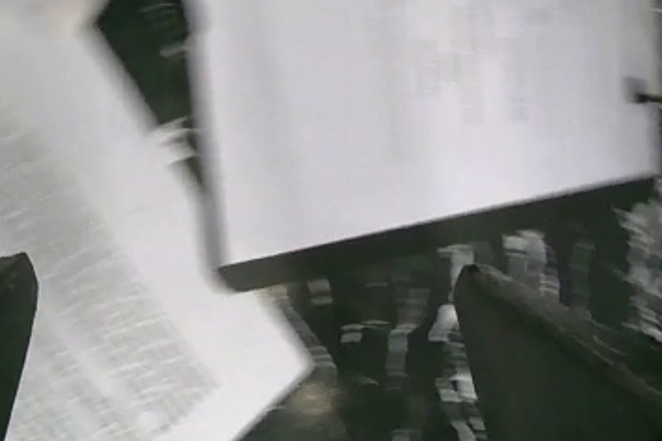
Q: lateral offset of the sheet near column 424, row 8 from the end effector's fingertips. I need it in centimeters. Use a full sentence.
Relative to the jaws, the side-to-side position of the sheet near column 424, row 8 is 8.1cm right.
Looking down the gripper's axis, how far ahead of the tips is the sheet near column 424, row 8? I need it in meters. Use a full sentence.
The forward distance from the fingertips along the approach axis to the sheet near column 424, row 8 is 0.214m.
